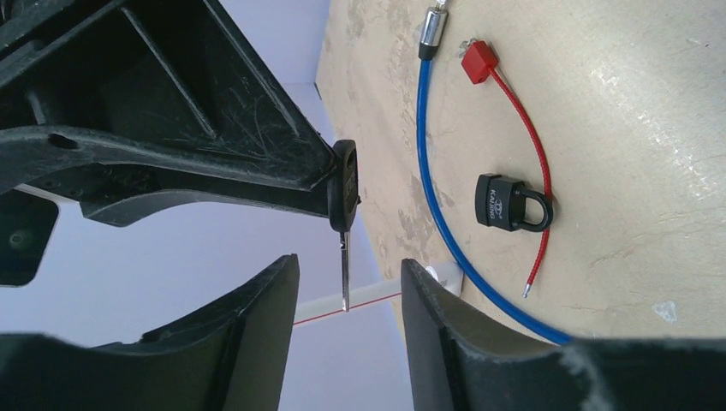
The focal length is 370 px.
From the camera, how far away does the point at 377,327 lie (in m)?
0.77

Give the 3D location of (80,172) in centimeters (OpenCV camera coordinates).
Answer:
(-11.9, -1.5, 15.1)

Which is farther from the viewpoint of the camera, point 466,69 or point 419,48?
point 419,48

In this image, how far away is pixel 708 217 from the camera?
0.24 m

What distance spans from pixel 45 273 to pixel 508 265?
76.0 centimetres

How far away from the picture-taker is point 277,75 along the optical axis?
3.223 feet

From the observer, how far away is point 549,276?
368mm

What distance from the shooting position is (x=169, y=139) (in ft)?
0.37

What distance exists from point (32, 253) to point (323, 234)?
67.5cm

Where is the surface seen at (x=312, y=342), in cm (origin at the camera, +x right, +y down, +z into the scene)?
(-11.2, 26.3, 72.5)

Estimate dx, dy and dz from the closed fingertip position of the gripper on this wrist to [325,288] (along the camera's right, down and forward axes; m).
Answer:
(-0.083, 0.144, 0.633)

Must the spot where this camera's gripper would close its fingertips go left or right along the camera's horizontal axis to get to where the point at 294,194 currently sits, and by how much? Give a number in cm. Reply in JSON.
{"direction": "left", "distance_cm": 1.8}

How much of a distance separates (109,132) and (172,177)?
3.8 cm

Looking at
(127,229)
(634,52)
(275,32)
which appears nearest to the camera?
(634,52)

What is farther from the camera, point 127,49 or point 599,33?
point 599,33

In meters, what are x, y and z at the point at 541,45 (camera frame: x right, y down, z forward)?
(0.158, -0.149, 0.334)

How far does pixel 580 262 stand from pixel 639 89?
0.15 meters

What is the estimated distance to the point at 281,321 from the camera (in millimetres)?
106

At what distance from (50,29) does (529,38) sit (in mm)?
358

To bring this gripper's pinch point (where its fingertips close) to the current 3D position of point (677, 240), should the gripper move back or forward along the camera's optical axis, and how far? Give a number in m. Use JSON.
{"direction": "forward", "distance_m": 0.110}

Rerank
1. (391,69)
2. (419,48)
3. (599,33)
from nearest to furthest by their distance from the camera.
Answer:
(599,33) < (419,48) < (391,69)

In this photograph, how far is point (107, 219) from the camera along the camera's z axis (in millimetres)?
163

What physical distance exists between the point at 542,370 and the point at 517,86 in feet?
1.26

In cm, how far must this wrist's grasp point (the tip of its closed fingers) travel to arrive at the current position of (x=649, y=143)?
25.2

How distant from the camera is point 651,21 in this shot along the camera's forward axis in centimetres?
25.1

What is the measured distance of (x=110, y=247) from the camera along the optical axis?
0.69 m

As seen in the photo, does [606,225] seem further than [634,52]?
Yes
